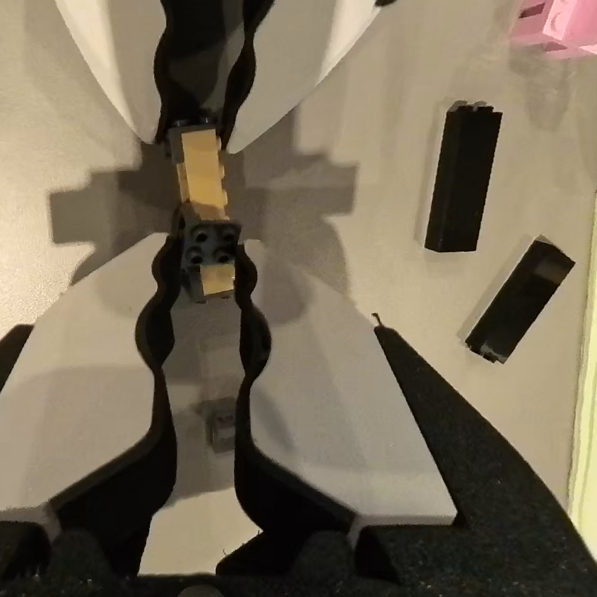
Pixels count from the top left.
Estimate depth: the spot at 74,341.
8.3 centimetres.
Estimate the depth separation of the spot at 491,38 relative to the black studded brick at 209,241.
4.3 centimetres.
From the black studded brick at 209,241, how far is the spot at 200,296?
2.1 centimetres.
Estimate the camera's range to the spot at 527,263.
21.4 centimetres.
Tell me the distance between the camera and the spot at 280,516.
7.3 centimetres.
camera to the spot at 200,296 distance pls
14.7 centimetres.
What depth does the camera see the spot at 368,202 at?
17.9 centimetres.
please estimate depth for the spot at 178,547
19.5 centimetres.
